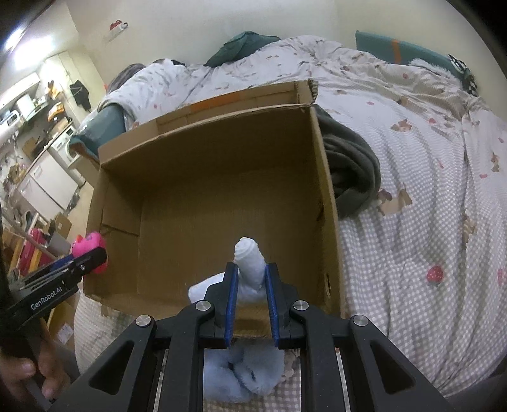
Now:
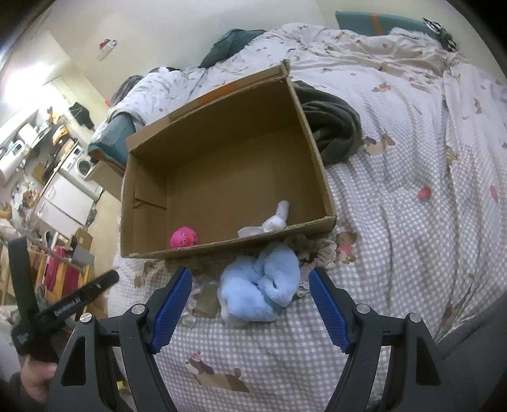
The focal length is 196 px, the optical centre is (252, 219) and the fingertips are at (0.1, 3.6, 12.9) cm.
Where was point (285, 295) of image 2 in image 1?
[265, 391]
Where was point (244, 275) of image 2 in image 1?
[219, 356]
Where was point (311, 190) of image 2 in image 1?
[309, 252]
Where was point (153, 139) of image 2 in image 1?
[130, 154]
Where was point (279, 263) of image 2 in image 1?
[261, 357]
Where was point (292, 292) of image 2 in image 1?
[272, 386]
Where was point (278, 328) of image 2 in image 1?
[253, 407]
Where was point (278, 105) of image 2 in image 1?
[291, 138]
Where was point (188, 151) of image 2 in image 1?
[170, 173]
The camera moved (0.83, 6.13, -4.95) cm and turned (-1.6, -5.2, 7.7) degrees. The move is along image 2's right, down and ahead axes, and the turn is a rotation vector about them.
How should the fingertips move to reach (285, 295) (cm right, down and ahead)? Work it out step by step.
Match in image 1: (265, 391)
Lens distortion: too large to triangulate
Depth by eye ≈ 15.9 cm
Right of the camera ≈ 2.9 cm
Down from the camera ≈ 6.6 cm
Offset = (right, down, depth) - fingertips = (2.9, 6.6, 15.9) - (0.1, 3.6, 12.9) = (2.8, 3.0, 3.0) cm
Would closing now pinch that exact spot? no
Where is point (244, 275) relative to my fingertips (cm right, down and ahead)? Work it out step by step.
Match in image 1: (219, 356)
Lens distortion: too large to triangulate
Depth by eye ≈ 18.8 cm
Right of the camera = (x - centre x) · depth / focal length = (244 - 252) · 18.8 / 196 = -0.8 cm
Down from the camera = (y - centre y) · depth / focal length = (275 - 219) · 18.8 / 196 = 5.4 cm
Offset = (right, down, depth) - fingertips = (-0.8, 5.4, 18.8) - (0.1, 3.6, 12.9) = (-0.9, 1.8, 5.9) cm
Would closing now pinch that exact spot? no
